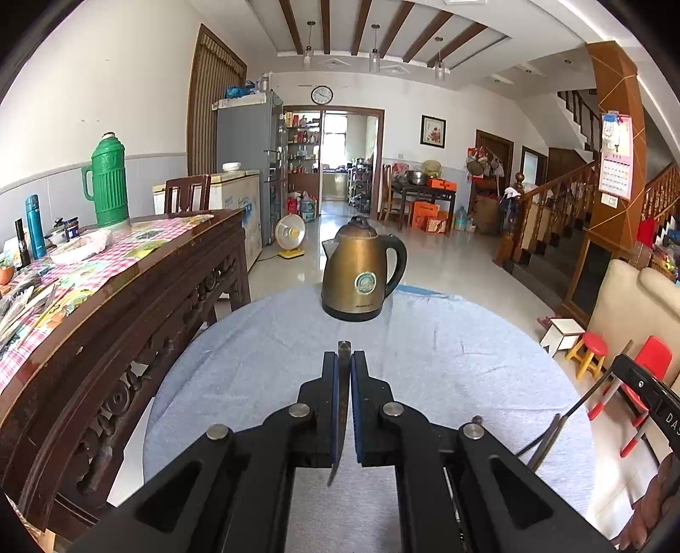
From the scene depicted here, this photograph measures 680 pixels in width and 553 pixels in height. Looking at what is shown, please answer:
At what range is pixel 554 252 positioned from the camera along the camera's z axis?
233.1cm

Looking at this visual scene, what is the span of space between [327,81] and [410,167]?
213.9 cm

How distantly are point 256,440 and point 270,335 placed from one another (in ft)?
1.658

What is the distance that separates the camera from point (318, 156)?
161.69 inches

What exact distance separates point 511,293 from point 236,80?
4206 mm

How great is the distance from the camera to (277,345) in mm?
526

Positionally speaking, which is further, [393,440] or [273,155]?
[273,155]

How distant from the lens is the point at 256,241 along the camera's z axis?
96.28 inches

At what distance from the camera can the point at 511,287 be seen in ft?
7.535

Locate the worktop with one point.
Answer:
(425, 362)

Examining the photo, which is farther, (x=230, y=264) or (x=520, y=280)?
(x=520, y=280)

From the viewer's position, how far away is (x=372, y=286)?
1.940ft

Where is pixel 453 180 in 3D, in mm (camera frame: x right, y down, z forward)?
(2107, -2090, 4233)

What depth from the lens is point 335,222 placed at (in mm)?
4112

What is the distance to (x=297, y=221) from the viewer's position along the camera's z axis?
2.537m

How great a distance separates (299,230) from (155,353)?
7.538ft

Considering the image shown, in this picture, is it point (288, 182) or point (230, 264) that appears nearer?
point (230, 264)

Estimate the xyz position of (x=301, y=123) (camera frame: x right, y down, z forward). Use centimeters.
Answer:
(-66.3, -292.0, 380.2)
